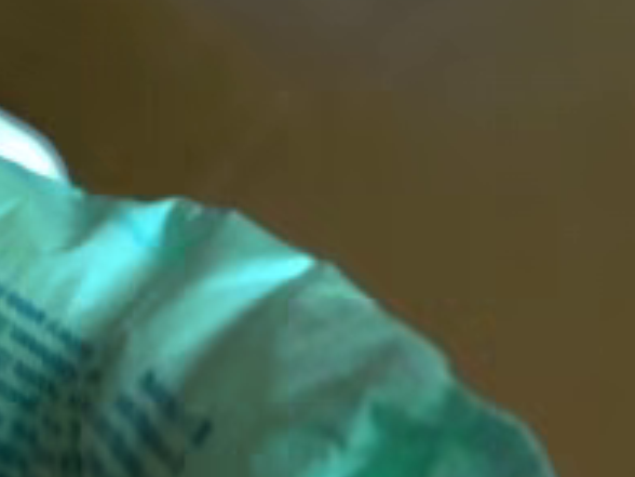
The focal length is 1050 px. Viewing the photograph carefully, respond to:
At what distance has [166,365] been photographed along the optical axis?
0.299 ft

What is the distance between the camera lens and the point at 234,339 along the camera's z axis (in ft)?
0.302

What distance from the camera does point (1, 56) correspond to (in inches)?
14.74

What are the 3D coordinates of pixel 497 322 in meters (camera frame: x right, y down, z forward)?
(0.070, 0.033, 0.413)

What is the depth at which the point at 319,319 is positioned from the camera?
93 millimetres

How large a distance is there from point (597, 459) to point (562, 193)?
162mm

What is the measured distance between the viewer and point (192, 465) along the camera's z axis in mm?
86

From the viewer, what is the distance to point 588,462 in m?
0.466

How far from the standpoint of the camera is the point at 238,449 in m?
0.084

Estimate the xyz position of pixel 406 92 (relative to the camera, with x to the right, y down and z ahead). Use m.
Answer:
(0.028, -0.046, 0.338)

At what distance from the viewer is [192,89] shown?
36.3 cm

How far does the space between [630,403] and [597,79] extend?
16.5 cm

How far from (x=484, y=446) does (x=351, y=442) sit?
1.1 cm

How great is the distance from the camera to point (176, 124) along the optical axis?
37.8 cm

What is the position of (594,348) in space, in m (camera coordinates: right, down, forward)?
(0.106, 0.042, 0.407)
